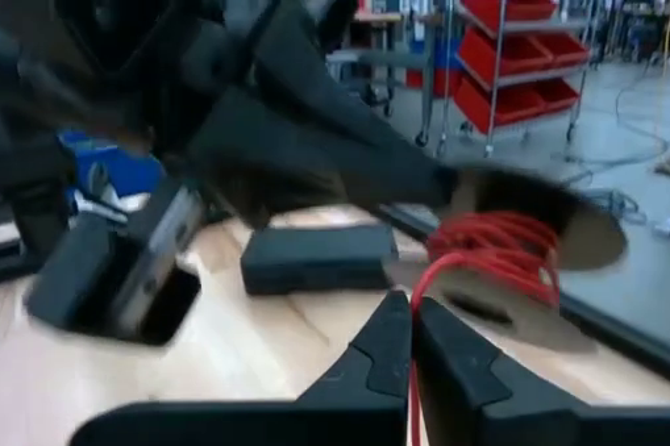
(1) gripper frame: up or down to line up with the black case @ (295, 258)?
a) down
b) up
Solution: a
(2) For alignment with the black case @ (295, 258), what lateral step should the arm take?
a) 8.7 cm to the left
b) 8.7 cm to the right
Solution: a
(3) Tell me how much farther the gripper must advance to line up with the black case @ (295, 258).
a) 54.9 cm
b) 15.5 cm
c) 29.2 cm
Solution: c
